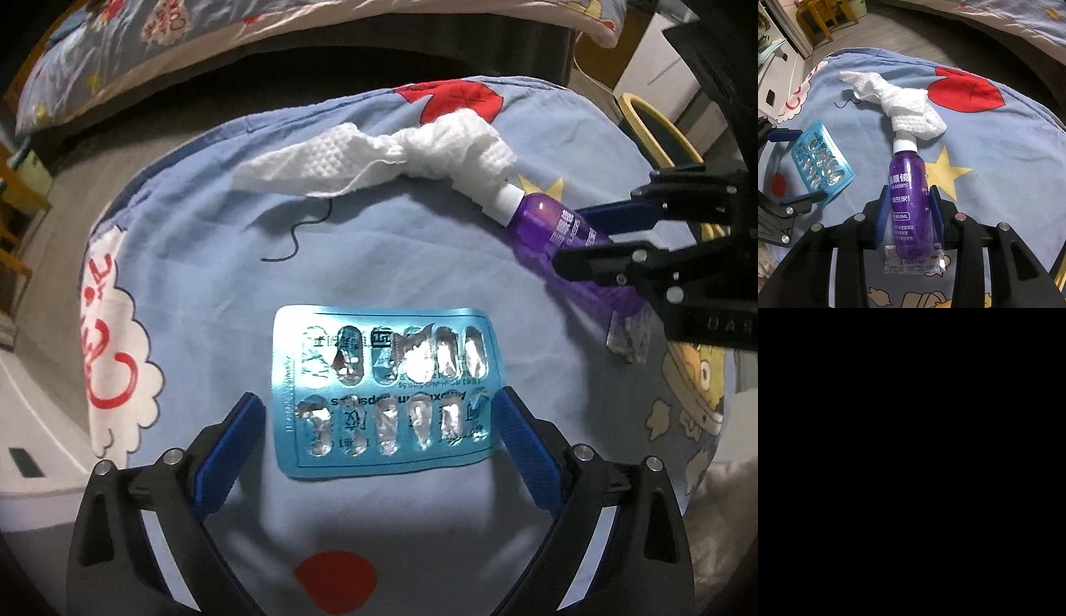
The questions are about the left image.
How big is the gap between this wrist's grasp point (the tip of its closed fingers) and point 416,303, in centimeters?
4.3

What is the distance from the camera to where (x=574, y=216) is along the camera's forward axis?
0.117 m

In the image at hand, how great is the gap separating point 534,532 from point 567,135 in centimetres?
28.5

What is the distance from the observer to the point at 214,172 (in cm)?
13.4

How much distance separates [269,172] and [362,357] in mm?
93

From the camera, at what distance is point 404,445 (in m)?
0.106

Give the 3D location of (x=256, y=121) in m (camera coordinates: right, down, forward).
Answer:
(-0.080, -0.127, 0.150)

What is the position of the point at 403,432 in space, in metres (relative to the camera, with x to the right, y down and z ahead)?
(0.009, 0.046, 0.107)

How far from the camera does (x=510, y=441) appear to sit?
92 mm

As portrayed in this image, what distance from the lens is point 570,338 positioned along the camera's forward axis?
12.9 centimetres

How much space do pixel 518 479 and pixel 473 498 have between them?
2.3cm

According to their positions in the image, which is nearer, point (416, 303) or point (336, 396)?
point (336, 396)

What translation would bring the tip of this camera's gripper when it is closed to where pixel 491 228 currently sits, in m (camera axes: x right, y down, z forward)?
(0.061, -0.080, 0.014)

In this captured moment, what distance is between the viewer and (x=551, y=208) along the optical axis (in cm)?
12.0

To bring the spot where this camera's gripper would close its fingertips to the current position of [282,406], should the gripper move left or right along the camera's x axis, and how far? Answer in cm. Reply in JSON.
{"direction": "left", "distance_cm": 3.8}

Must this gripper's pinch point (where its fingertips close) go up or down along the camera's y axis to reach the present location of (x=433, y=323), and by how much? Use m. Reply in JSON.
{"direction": "up", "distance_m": 0.030}

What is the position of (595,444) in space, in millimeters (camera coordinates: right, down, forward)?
(116, 70, 112)

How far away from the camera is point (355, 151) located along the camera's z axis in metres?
0.122

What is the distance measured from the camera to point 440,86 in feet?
0.532

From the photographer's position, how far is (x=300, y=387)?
4.31 inches

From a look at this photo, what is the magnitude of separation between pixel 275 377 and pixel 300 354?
0.014 m

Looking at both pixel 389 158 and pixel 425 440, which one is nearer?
pixel 425 440

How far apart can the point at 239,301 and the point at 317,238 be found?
1.93 inches

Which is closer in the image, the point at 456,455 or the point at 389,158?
the point at 456,455

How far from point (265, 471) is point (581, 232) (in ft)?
0.595
